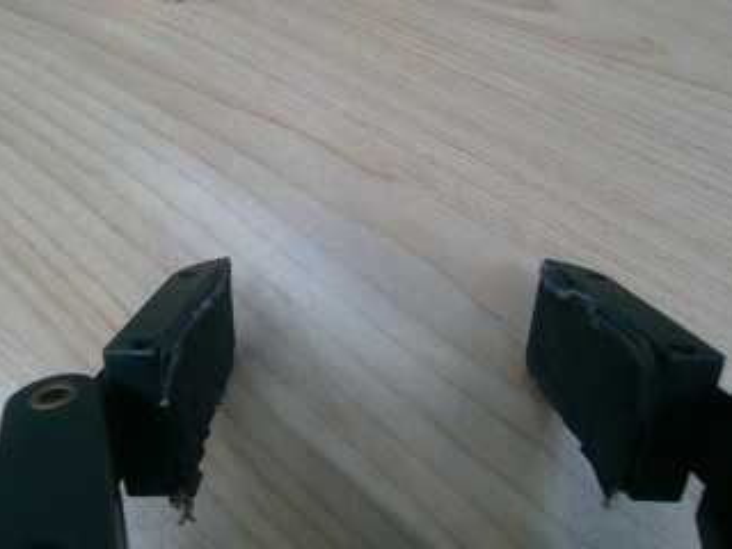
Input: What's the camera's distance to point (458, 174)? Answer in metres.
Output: 0.132 m
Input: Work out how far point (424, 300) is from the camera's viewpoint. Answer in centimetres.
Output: 11.4 cm
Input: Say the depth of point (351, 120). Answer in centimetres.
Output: 14.0 cm
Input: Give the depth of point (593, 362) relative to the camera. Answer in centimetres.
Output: 7.6 cm
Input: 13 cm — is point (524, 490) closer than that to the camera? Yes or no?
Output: yes
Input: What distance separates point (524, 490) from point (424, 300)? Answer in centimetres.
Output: 4.3 cm
